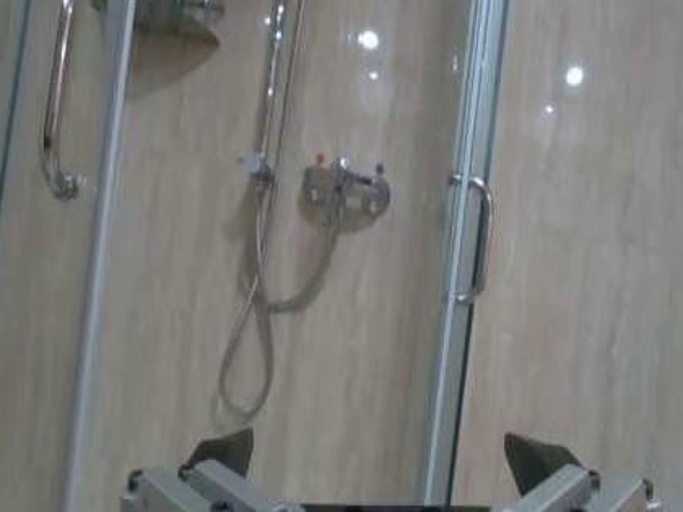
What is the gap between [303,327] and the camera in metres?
1.20

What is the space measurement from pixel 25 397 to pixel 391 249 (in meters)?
0.78

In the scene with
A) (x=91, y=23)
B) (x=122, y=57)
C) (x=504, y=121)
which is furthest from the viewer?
(x=504, y=121)

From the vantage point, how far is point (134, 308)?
1.24 metres

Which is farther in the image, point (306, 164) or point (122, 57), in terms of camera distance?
point (306, 164)

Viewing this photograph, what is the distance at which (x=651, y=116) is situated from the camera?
3.911 ft

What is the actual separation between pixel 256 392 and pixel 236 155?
0.41m

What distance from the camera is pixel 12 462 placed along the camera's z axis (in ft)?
3.38

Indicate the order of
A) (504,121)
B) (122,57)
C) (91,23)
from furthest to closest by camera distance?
(504,121) > (91,23) > (122,57)

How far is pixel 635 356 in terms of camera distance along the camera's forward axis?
1.16 meters

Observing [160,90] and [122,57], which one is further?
[160,90]

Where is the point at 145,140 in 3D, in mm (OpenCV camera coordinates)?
(-465, -205, 1267)

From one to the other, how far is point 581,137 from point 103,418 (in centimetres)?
119.1

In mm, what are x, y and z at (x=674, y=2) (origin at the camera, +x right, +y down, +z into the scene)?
(764, -437, 1206)

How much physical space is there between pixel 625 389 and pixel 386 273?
1.849ft

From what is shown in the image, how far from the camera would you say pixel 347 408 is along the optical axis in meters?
1.18

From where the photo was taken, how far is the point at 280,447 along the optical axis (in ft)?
3.88

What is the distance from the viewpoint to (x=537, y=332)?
1.18 meters

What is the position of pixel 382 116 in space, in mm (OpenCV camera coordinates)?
(95, -242, 1229)

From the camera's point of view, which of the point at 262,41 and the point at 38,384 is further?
the point at 262,41

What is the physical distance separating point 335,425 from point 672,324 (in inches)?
30.20

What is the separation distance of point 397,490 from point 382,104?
65.4 cm

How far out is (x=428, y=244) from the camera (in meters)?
1.16
